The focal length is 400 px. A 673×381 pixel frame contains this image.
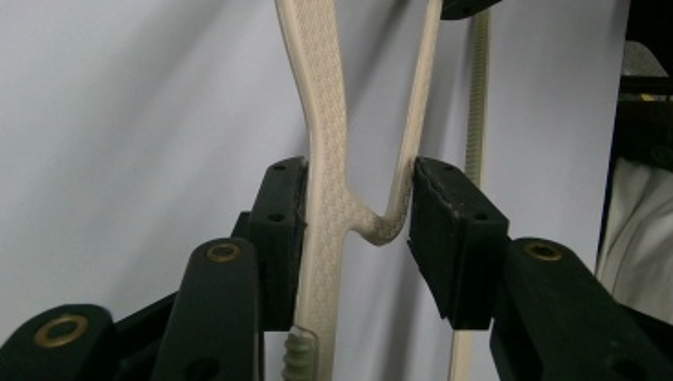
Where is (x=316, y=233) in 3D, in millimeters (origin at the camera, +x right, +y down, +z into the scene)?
(-4, 9, 87)

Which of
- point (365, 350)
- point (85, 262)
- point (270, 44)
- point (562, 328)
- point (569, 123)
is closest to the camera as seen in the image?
point (562, 328)

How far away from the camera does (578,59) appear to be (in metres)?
0.241

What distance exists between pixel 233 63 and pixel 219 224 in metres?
0.068

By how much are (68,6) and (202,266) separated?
0.455 ft

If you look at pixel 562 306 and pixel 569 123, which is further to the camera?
pixel 569 123

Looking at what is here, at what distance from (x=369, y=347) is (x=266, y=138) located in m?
0.090

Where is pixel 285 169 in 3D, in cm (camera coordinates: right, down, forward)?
(-1.3, -0.5, 10.0)

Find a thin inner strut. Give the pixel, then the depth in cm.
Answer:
(376, 228), 9.7 cm

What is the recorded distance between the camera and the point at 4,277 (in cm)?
11.9

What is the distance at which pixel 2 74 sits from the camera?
0.135 meters

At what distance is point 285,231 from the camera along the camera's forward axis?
0.078 m

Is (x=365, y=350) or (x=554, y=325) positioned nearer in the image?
(x=554, y=325)

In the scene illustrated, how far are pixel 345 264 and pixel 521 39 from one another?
17.2 cm

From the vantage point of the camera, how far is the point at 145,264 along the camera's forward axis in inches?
5.22

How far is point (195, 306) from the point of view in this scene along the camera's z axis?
6.1cm

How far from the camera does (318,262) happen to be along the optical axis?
85mm

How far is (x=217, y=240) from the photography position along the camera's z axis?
7.7 cm
